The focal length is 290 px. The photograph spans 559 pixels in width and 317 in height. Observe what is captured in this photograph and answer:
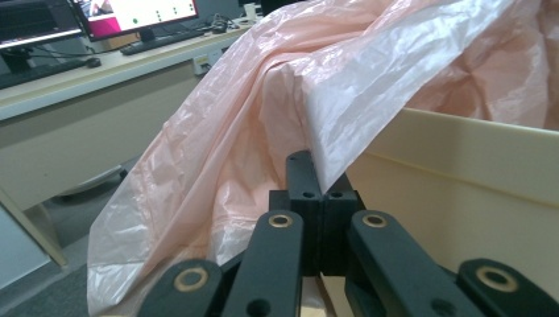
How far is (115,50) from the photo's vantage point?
60.36 inches

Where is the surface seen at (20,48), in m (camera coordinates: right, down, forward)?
(-1.143, -0.483, 1.252)

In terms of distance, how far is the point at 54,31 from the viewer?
1.303m

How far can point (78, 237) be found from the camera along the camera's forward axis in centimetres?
141.6

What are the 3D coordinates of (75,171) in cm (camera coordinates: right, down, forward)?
(-87.7, 5.6, 121.8)

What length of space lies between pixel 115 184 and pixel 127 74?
2.830 ft

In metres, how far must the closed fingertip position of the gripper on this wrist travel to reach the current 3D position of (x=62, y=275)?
1.544

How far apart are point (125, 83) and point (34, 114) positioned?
1.121 feet

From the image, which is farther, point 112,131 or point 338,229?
point 112,131

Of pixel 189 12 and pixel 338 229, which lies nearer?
pixel 338 229

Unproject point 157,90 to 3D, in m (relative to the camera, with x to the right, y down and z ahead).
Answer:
(-0.575, -0.317, 1.339)

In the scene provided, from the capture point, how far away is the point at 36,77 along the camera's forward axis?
1196 mm

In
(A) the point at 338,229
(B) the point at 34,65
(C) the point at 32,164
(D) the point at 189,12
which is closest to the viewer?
(A) the point at 338,229

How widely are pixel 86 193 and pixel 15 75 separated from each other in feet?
2.526

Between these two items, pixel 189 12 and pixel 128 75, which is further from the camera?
pixel 189 12

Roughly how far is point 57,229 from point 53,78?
0.807 meters

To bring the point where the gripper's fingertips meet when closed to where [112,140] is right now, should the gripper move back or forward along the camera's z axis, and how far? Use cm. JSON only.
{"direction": "forward", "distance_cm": 116.7}

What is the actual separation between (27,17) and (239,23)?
1037 millimetres

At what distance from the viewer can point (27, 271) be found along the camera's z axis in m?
1.172

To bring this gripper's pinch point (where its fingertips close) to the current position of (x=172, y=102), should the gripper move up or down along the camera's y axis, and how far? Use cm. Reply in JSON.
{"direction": "up", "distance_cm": 28.1}

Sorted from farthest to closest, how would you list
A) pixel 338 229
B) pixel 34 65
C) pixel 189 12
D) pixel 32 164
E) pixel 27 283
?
pixel 189 12 → pixel 34 65 → pixel 27 283 → pixel 32 164 → pixel 338 229

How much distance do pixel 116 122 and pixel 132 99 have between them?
4.78 inches

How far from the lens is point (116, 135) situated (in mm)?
1284

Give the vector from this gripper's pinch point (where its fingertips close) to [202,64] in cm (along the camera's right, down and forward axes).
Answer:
(-40.0, -47.8, 132.0)

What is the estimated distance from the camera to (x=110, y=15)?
1.415 metres

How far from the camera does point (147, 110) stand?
52.63 inches

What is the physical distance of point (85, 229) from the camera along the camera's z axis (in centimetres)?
146.0
